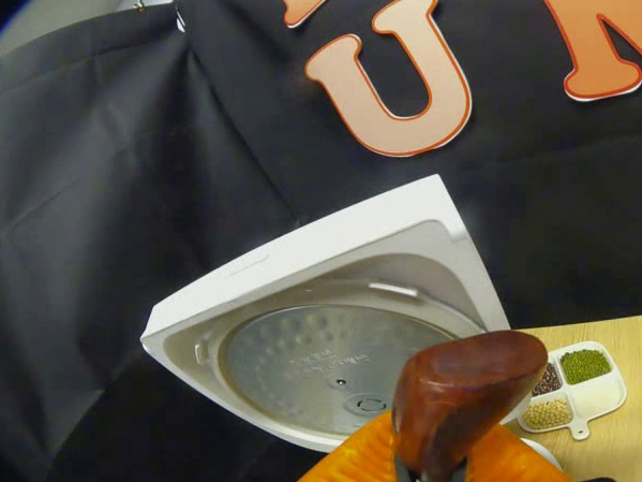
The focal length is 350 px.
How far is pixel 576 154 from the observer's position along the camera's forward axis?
379 millimetres

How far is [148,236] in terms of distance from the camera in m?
0.851

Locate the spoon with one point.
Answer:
(462, 393)

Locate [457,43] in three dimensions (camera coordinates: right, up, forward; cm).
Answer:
(18.1, 35.1, 42.3)

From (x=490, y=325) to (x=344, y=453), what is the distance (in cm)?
11.4

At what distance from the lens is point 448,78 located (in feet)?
1.548

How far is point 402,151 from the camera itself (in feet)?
1.983

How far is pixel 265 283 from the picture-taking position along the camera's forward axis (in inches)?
6.69

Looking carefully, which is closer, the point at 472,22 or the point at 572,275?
the point at 472,22

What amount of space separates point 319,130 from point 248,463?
3.179ft

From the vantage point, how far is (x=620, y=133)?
0.318 metres

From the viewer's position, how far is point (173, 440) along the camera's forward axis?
0.675 m

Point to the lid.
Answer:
(331,346)

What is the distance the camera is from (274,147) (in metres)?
0.764

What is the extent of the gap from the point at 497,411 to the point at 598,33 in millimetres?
517

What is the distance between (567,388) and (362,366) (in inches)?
14.59

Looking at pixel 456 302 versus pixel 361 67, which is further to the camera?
pixel 361 67

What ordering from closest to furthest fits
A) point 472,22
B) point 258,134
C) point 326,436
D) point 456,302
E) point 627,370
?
point 456,302 → point 326,436 → point 627,370 → point 472,22 → point 258,134

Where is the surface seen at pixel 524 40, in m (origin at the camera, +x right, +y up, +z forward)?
(0.253, 0.328, 0.343)
